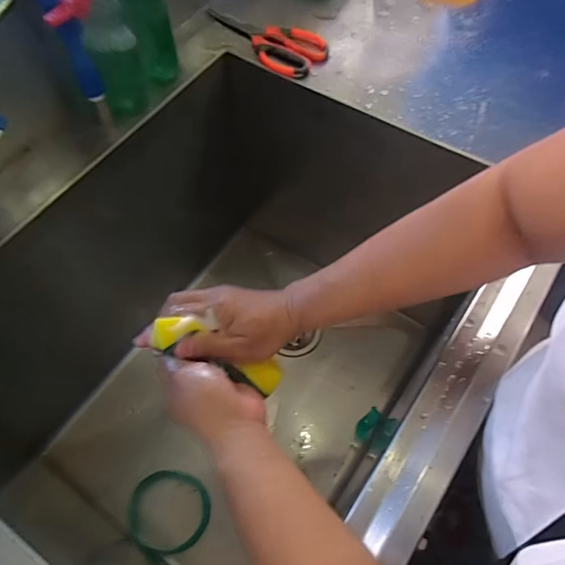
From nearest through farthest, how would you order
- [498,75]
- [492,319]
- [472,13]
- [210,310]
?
[210,310], [492,319], [498,75], [472,13]

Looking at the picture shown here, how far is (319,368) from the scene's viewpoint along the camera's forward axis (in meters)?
0.862

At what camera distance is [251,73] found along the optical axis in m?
0.673

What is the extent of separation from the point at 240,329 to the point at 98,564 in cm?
42.7

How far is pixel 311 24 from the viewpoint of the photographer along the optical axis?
706 mm

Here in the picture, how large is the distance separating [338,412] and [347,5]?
662 mm

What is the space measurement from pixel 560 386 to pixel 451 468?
0.492 feet

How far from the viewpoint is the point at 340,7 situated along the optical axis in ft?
2.389

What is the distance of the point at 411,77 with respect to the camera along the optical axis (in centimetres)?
65.0

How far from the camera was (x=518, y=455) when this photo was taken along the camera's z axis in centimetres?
28.9

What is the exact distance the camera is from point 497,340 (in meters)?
0.417

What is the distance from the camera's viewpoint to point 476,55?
675 millimetres

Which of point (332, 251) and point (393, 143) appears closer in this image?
point (393, 143)

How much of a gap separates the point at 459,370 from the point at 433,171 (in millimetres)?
296

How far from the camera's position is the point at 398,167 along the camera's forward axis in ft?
2.112

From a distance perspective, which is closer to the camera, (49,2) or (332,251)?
(49,2)

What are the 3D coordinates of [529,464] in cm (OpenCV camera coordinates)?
(15.5, 11.6, 27.6)

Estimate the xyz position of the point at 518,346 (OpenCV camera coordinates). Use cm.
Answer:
(21.2, 6.0, 40.7)

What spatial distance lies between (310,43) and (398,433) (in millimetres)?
548

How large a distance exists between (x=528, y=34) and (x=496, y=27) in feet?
0.148

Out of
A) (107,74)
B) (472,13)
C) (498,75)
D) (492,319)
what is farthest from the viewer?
(472,13)

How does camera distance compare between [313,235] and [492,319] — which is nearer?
[492,319]

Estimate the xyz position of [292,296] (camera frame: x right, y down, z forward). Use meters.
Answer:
(0.009, 0.016, 0.422)
